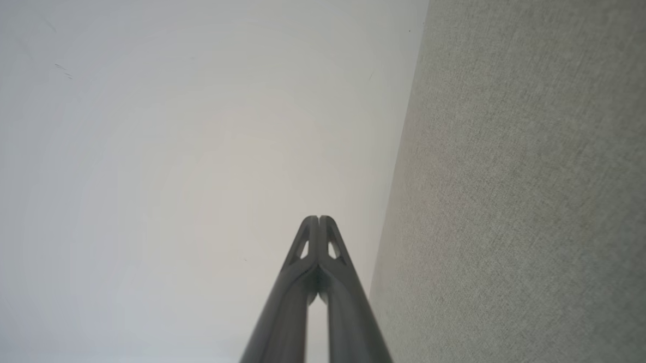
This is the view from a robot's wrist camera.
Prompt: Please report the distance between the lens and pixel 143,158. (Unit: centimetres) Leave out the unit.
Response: 48.4

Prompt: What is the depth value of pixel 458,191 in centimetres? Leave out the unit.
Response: 22.5

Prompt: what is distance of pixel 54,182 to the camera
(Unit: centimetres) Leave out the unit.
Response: 48.1

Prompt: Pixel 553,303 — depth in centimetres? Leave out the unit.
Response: 14.0

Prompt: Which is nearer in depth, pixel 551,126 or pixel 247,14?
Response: pixel 551,126

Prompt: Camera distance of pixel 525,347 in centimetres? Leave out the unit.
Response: 15.8

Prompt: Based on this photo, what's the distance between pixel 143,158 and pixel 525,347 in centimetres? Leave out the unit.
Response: 57.8

